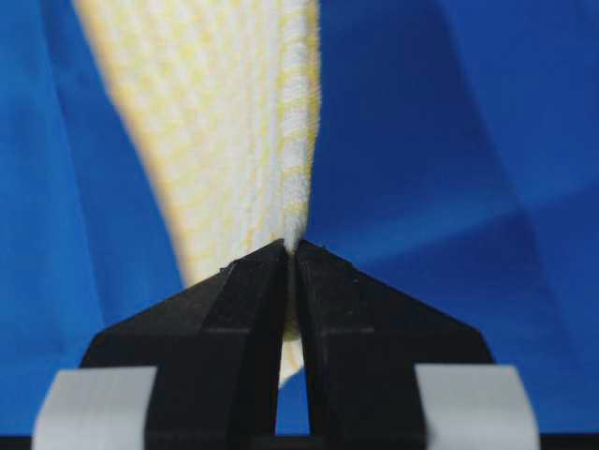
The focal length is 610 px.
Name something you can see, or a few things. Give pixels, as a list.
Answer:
- cloth (234,122)

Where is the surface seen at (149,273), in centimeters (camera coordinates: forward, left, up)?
(29.0, 7.0, -1.9)

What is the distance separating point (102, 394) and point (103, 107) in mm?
259

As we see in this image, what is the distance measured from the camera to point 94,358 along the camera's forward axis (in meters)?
0.078

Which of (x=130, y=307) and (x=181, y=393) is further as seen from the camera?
(x=130, y=307)

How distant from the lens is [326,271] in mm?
117

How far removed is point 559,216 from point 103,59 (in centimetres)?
22.9

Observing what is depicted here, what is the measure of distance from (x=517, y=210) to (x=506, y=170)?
0.062ft

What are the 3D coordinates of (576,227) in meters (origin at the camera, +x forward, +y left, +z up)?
(0.267, -0.123, 0.003)

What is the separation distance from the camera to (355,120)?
0.289 metres

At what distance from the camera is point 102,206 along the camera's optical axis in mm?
299

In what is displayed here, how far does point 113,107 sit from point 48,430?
0.259 metres

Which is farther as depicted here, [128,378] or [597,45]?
[597,45]

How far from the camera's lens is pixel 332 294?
0.337 ft

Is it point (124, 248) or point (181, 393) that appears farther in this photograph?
point (124, 248)

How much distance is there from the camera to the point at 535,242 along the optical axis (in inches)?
10.57

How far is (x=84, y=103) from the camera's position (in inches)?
12.07

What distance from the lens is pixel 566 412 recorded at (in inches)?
10.05
